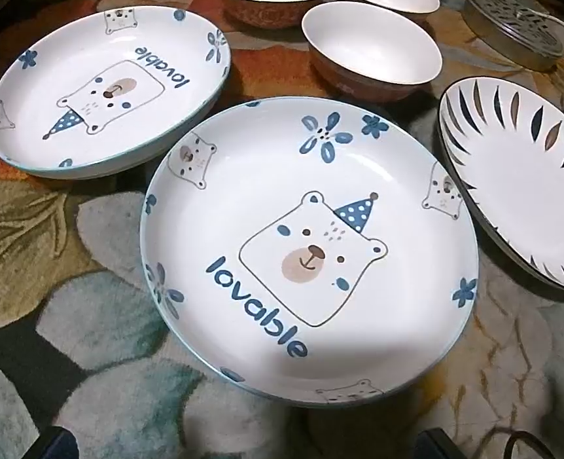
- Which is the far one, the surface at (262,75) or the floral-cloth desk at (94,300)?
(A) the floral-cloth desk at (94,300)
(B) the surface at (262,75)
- B
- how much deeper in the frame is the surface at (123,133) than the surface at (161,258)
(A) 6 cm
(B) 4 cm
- A
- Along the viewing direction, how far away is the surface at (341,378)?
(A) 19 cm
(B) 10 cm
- A
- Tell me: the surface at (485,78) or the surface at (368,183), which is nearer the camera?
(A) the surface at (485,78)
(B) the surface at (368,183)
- B
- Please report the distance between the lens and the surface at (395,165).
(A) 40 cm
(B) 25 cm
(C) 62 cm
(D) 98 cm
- B
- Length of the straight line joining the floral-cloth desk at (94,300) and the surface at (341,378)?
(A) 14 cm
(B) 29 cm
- A
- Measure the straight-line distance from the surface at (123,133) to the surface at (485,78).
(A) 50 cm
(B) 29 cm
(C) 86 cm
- B
